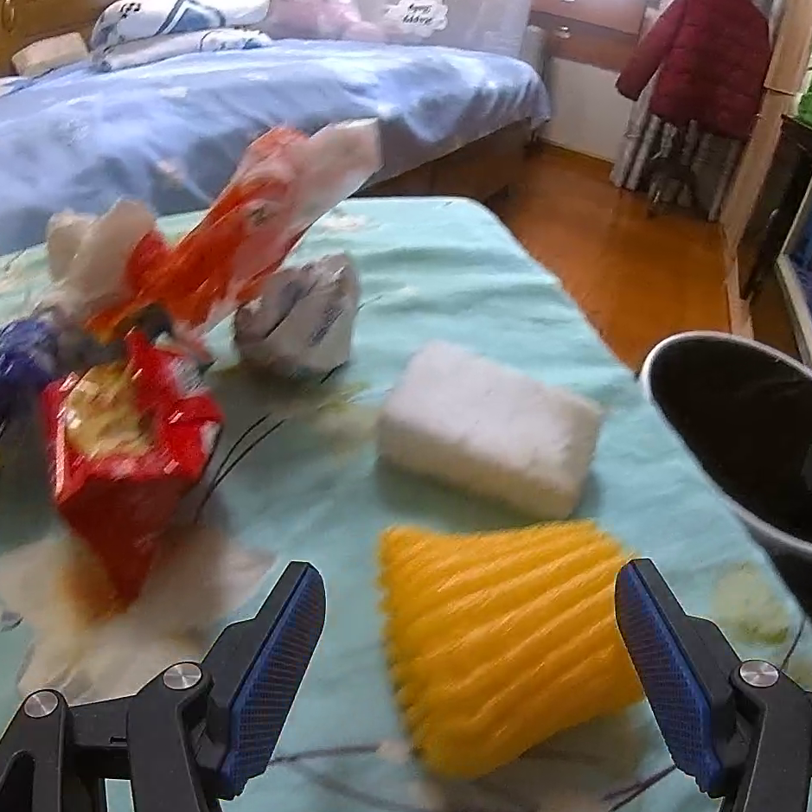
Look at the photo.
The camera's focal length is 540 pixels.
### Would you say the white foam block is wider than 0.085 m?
No

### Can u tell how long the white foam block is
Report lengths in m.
0.080 m

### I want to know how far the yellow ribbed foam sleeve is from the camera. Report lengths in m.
0.128 m

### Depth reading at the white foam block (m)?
0.194 m

